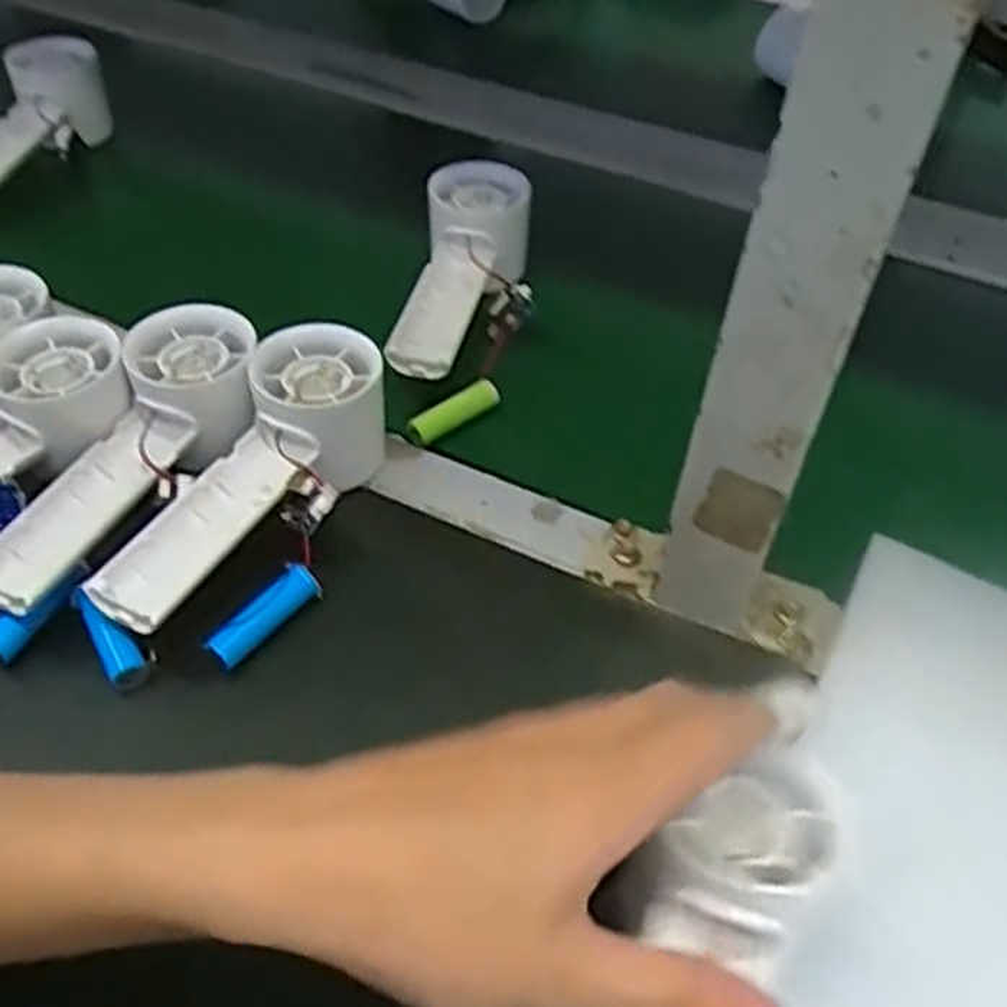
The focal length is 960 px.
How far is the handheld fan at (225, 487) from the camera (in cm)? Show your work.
Opposite edges: (363, 333), (142, 635)
Physical size: about 15.6 cm
Size in the image = sqrt((363 - 142)^2 + (635 - 333)^2) = 374 px
Depth = focal length * physical size / size in the image = 960 * 15.6 / 374 = 40.0 cm
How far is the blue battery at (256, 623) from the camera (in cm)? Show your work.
Opposite edges: (217, 659), (312, 574)
Physical size: about 5.1 cm
Size in the image = sqrt((312 - 217)^2 + (659 - 574)^2) = 127 px
Depth = focal length * physical size / size in the image = 960 * 5.1 / 127 = 38.6 cm
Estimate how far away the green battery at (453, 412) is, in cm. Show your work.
Opposite edges: (410, 438), (496, 388)
Physical size: about 5.0 cm
Size in the image = sqrt((496 - 410)^2 + (438 - 388)^2) = 99 px
Depth = focal length * physical size / size in the image = 960 * 5.0 / 99 = 48.5 cm
